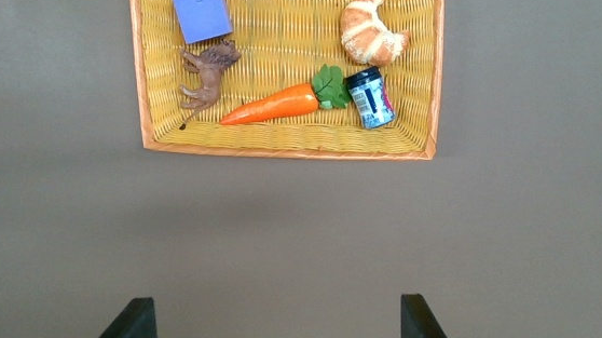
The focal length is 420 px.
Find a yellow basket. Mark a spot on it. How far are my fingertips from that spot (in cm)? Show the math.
Where the fingertips would meet: at (280, 301), depth ≈ 16.4 cm
Yellow basket: at (284, 142), depth ≈ 57.7 cm
Ahead = object depth - fingertip depth = 57.7 - 16.4 = 41.3 cm
Right of the fingertips ≈ -2.2 cm
Down from the fingertips ≈ -7.0 cm
Straight-line distance = sqrt(ahead^2 + right^2 + down^2) = sqrt(41.3^2 + (-2.2)^2 + (-7.0)^2) = 41.9 cm
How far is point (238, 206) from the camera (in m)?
0.624
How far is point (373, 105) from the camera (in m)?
0.563
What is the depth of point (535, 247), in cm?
63.8
